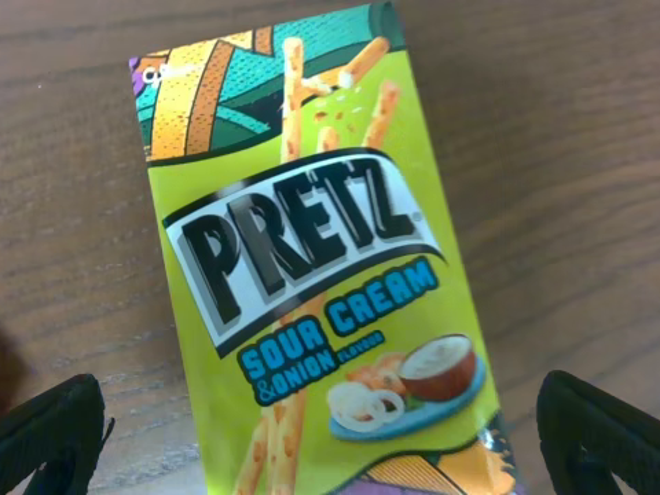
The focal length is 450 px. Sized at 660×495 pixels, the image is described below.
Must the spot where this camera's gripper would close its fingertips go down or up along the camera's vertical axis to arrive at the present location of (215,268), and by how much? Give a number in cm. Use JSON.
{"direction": "up", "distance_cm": 2.9}

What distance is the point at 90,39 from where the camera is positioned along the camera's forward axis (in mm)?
153

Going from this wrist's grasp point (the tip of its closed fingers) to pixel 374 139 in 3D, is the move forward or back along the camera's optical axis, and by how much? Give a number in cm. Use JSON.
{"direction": "forward", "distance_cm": 2.4}

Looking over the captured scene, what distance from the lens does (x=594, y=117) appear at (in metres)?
0.15

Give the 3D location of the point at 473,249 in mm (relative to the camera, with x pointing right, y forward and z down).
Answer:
(45, 143, 1)

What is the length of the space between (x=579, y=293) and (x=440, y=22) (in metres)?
0.10

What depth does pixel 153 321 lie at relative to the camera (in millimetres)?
139

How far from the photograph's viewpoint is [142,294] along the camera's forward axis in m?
0.14

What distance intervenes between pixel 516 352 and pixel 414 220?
0.06 metres

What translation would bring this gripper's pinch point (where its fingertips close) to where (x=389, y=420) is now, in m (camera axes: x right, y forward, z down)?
(0.018, 0.011, 0.006)

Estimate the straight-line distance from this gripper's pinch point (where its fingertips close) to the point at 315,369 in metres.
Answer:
0.01

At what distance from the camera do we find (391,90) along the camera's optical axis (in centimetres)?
12.2

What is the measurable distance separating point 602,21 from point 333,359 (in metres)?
0.15

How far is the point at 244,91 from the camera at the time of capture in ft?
0.40

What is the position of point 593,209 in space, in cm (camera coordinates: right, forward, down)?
(8.5, 14.6, -1.2)

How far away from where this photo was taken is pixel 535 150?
5.84 inches

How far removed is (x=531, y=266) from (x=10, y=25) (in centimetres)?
19.7

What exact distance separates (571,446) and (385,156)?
0.248 feet

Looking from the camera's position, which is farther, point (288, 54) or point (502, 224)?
point (502, 224)

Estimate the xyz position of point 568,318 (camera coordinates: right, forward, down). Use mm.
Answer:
(74, 141, 22)

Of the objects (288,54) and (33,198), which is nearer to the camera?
(288,54)

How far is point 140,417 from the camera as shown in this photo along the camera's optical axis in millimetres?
135

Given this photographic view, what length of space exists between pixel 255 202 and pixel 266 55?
0.141ft

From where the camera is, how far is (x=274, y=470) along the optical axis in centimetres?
10.5
